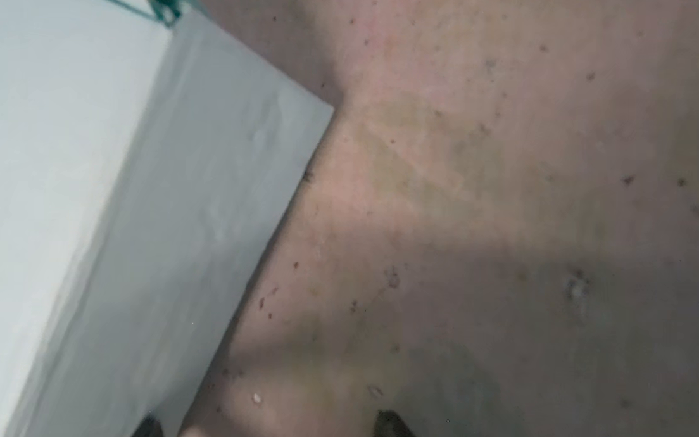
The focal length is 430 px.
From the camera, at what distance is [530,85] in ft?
0.328

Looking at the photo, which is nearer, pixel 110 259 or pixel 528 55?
pixel 110 259

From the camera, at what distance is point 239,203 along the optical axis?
0.088 m

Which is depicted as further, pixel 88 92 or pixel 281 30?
pixel 281 30

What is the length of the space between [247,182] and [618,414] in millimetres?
87

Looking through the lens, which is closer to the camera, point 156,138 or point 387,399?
point 156,138

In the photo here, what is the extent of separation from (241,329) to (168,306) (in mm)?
25

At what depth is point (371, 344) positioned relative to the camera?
0.103 metres

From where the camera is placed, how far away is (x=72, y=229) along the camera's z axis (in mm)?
62

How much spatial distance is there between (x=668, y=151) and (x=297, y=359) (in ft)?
0.286

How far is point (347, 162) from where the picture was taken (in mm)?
101

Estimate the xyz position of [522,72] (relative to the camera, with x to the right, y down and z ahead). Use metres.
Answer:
(0.035, -0.030, 0.100)

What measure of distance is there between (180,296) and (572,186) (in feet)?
0.276

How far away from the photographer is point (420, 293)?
102 mm

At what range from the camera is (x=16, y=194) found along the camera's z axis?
0.062 m

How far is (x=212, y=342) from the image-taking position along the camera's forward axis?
10.1 centimetres

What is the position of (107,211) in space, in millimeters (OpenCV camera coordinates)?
(-38, -1, 62)

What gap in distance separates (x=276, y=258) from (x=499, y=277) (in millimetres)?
49

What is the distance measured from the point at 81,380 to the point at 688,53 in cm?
13.1

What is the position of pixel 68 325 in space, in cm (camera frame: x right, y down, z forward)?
(-4.6, 1.7, 6.4)

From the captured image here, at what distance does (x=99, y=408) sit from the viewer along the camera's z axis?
0.077 m
